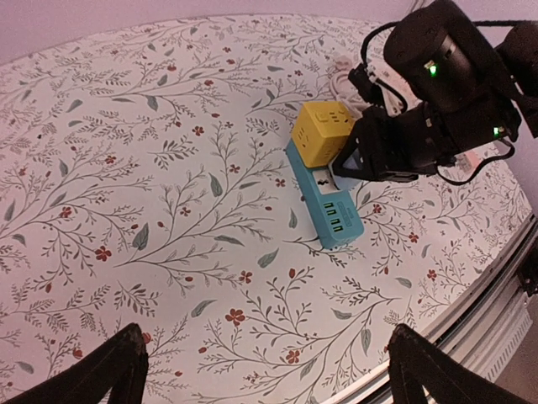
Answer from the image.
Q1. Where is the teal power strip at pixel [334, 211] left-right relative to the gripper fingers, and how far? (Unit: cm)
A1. Right by 8.0 centimeters

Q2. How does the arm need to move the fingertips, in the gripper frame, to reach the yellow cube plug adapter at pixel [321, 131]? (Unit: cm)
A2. Right by 6.1 centimeters, up by 2.2 centimeters, forward by 25.5 centimeters

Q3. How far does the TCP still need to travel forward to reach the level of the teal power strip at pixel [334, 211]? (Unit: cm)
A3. About 23.6 centimeters

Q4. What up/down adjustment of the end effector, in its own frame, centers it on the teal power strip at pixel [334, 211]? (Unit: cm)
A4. Down by 6.9 centimeters

